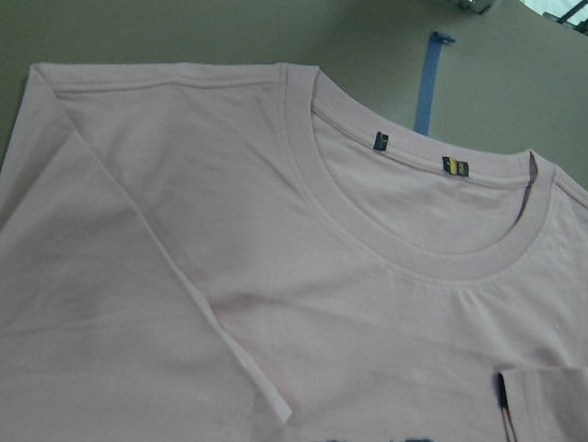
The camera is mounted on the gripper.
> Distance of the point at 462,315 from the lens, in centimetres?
29.5 centimetres
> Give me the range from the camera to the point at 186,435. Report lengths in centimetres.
23.1 centimetres
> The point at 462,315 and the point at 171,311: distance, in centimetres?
16.7 centimetres
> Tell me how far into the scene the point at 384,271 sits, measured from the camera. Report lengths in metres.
0.287 metres
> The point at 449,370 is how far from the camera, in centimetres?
28.3 centimetres
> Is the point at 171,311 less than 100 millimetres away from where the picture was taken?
No
